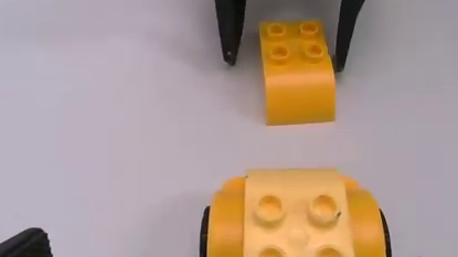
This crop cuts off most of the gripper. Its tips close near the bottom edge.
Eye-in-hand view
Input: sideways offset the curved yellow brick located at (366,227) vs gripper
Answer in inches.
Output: Right 1.3 inches.
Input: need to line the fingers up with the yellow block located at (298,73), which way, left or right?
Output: Right.
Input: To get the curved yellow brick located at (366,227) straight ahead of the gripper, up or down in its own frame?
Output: Down.
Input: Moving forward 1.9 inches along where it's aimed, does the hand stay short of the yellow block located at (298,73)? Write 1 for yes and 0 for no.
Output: 1
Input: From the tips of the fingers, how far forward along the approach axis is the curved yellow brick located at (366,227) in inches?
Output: 1.2 inches.
